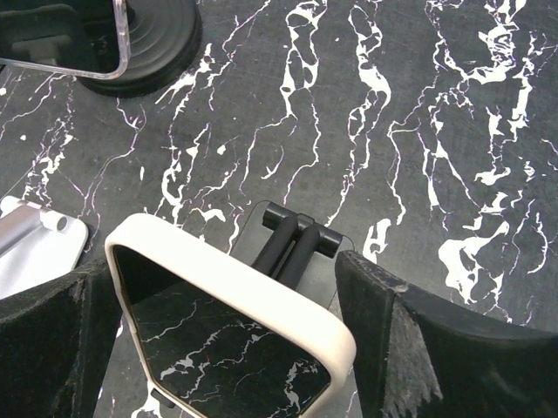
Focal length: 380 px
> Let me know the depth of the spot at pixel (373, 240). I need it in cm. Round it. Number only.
25
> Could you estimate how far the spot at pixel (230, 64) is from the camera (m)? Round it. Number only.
0.29
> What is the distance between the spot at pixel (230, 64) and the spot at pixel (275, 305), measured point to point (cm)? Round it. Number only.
24
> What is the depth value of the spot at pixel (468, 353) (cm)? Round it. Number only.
6
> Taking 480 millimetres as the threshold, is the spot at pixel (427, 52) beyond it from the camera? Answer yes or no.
No
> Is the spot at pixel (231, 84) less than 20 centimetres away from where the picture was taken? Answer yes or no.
No
